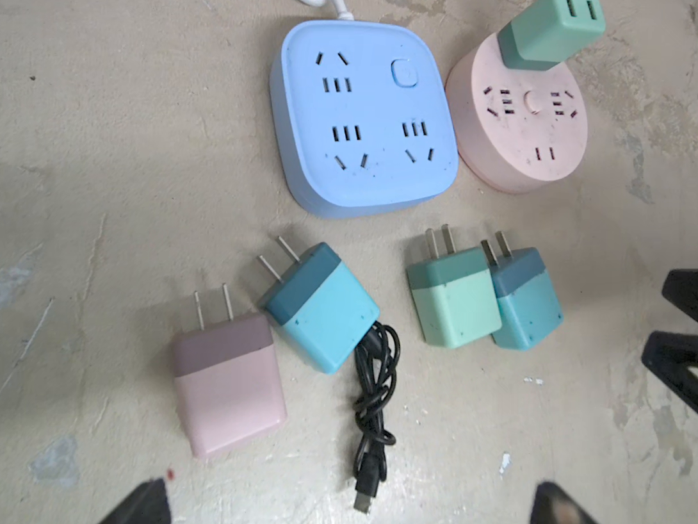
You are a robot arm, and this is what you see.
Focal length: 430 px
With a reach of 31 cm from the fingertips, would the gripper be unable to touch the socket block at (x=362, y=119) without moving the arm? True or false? false
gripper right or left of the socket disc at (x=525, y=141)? left
